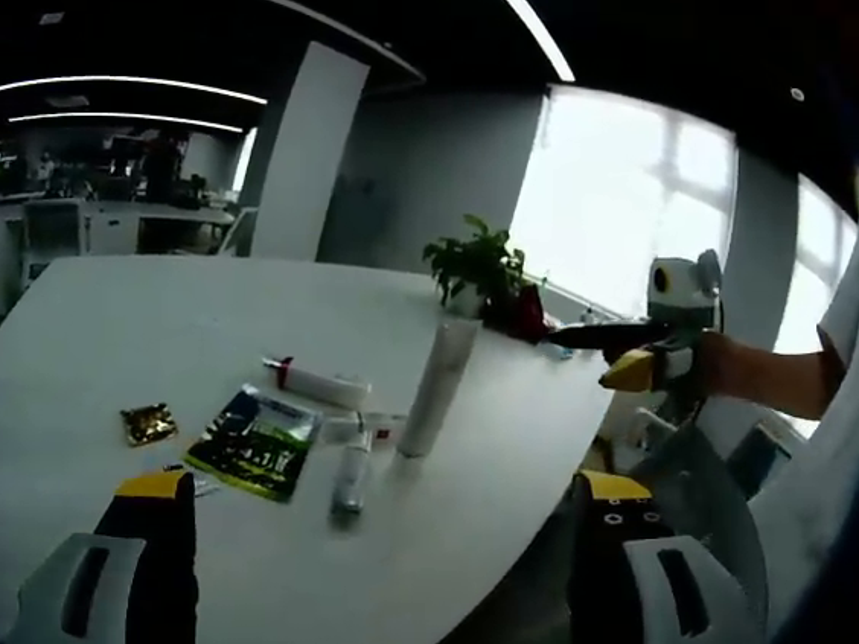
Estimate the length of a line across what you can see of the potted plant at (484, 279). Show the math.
Physical size: about 34.0 cm
Edges: (451, 238), (510, 312)
Size in pixels = sqrt((510 - 451)^2 + (312 - 238)^2) = 95 px
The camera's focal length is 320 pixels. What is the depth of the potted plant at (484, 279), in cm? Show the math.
Distance = focal length * physical size / size in pixels = 320 * 34.0 / 95 = 114.5 cm
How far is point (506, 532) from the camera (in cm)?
28.2
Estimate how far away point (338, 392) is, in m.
0.427
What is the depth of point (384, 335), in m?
0.739
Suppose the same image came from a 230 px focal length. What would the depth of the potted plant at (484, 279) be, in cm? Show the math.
Distance = focal length * physical size / size in pixels = 230 * 34.0 / 95 = 82.3 cm
